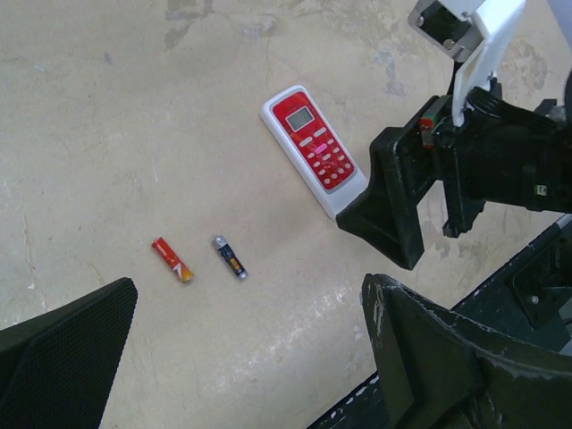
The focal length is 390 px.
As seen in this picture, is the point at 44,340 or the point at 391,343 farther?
the point at 391,343

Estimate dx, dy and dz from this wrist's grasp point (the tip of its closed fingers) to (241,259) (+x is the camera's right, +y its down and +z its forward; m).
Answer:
(-0.027, 0.015, 0.194)

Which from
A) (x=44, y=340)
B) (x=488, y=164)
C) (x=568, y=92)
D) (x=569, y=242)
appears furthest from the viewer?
(x=569, y=242)

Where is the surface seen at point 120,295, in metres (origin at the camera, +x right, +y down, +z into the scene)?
(-0.057, 0.028, 0.129)

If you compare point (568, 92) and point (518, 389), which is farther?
point (568, 92)

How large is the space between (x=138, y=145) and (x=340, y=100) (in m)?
0.21

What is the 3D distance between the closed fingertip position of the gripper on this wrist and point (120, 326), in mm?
50

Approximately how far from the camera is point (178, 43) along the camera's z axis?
35.1cm

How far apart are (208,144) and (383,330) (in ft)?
0.85

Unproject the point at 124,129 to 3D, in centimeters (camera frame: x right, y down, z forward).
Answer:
(-13.7, -7.2, 32.0)

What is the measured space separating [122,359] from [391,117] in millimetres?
359

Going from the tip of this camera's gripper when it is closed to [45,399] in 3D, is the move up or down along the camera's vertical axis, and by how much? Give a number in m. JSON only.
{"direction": "down", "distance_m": 0.017}

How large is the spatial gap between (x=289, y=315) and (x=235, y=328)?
5.1cm

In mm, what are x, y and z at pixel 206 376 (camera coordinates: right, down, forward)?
(-67, 135, 314)

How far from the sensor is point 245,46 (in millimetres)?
377

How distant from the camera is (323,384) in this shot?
1.161 feet

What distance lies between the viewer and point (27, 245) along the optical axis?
0.28 metres

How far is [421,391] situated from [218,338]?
9.68 inches

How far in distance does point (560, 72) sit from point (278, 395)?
60.0 cm

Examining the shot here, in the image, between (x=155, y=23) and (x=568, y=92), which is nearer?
(x=568, y=92)

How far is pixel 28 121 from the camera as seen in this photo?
0.29m

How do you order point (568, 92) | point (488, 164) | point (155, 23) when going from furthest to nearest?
point (155, 23), point (488, 164), point (568, 92)

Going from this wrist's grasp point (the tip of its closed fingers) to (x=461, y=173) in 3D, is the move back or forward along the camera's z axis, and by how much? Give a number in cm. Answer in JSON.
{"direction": "forward", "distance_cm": 8.4}

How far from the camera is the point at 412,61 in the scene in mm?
461

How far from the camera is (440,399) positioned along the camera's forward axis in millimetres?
92

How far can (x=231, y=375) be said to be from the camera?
322mm

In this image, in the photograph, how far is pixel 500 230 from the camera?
18.59 inches
